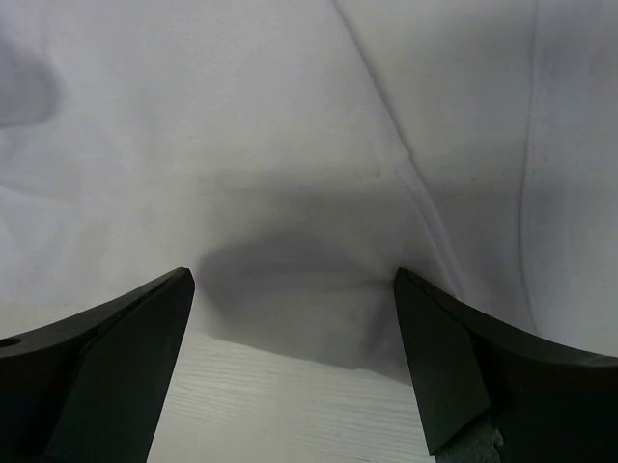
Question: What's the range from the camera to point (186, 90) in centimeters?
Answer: 13.8cm

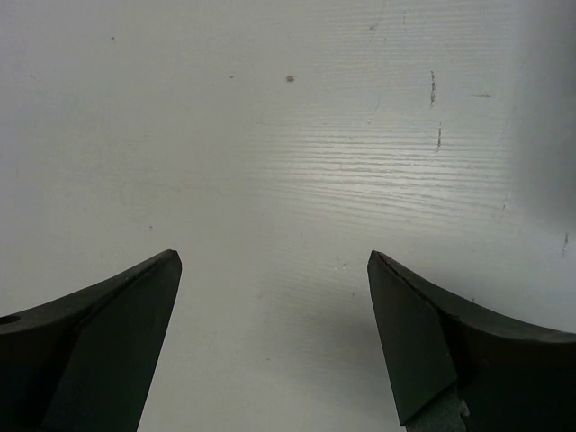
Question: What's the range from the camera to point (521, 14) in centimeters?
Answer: 23.1cm

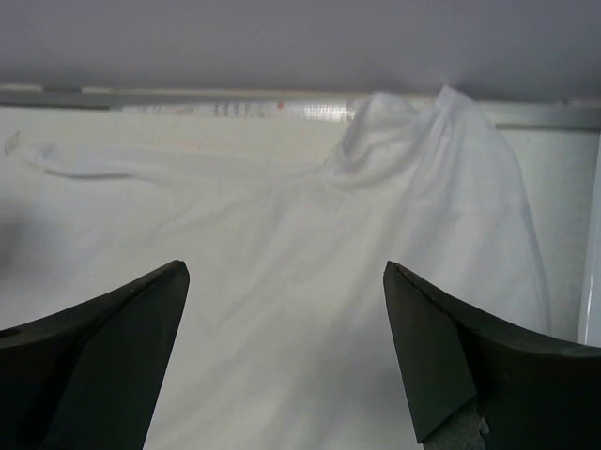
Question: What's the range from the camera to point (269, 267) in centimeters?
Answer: 34.5cm

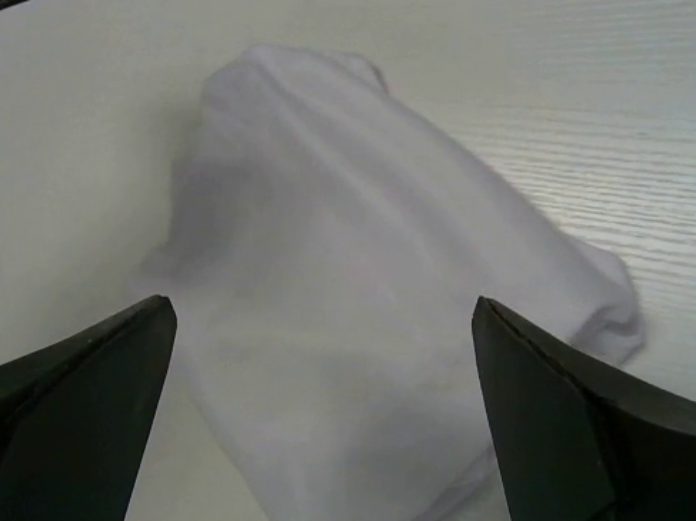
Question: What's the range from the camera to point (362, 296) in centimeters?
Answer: 31.0cm

